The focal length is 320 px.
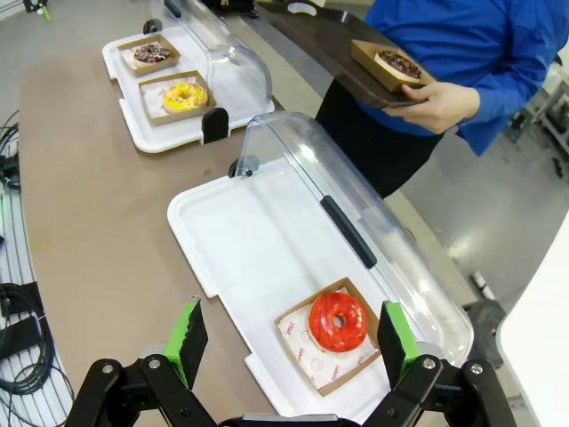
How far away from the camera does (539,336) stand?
22.95 inches

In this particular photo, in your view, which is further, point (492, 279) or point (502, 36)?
point (492, 279)

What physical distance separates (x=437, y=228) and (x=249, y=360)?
175.8cm

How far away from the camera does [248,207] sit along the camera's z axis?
554 mm

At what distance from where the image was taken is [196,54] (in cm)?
75.6

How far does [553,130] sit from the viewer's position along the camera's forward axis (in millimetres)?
3089

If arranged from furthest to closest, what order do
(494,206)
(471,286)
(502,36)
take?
1. (494,206)
2. (471,286)
3. (502,36)

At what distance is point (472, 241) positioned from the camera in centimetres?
187.7

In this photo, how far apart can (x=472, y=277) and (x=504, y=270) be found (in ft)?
1.172

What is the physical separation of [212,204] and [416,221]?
1.561m

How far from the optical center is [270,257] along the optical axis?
51.6 cm

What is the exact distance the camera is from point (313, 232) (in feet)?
1.833

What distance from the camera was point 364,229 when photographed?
1.158ft

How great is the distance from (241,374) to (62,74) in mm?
824

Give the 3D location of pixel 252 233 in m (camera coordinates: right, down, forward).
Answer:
(-0.053, 0.022, 0.531)

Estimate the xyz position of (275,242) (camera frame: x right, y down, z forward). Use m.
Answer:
(-0.016, 0.036, 0.532)

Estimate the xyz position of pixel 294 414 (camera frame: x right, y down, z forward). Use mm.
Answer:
(14, 268, 390)

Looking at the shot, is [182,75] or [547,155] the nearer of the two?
[182,75]

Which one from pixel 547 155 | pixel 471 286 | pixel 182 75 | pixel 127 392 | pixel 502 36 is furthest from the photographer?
pixel 547 155

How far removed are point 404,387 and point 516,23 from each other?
652 mm

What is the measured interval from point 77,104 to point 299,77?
1910mm

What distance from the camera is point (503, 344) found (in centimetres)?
55.8

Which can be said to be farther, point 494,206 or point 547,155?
point 547,155
